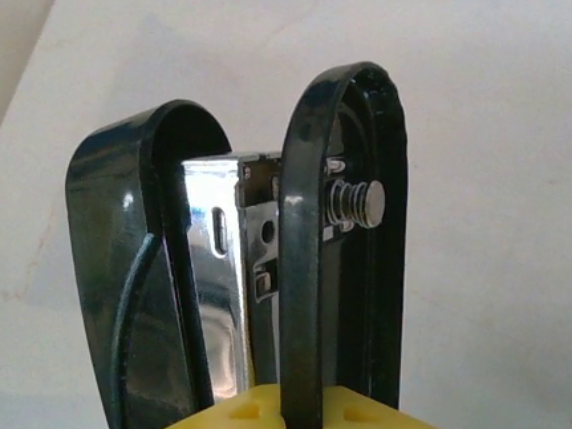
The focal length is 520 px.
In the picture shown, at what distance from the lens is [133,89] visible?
37.3cm

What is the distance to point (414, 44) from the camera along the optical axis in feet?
0.720

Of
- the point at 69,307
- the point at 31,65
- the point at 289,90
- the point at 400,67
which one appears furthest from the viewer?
the point at 31,65

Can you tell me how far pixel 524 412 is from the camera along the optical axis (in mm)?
150

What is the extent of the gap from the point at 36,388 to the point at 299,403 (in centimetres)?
32.5

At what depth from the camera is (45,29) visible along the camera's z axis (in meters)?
0.538

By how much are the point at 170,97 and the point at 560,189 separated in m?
0.246

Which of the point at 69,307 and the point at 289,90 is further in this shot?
the point at 69,307

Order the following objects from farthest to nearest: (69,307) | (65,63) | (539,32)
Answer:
(65,63) → (69,307) → (539,32)

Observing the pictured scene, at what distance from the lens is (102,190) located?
3.68 inches

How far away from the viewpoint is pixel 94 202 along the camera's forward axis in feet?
0.312

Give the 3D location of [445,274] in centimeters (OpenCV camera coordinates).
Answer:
(5.6, 2.1, 18.0)

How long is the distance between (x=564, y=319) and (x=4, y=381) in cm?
36.8

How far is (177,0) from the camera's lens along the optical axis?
0.370 meters

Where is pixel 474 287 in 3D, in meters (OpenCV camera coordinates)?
(0.063, 0.024, 0.172)

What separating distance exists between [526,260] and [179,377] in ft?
0.389

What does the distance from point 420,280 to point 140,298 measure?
117mm

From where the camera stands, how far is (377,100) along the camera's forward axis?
8.8cm

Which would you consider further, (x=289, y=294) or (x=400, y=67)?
(x=400, y=67)

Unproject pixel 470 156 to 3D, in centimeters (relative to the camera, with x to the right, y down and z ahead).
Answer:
(6.7, -2.1, 18.8)

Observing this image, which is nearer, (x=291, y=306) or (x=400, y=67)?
(x=291, y=306)

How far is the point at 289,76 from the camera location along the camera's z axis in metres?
0.266

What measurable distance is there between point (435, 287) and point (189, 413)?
0.362 feet
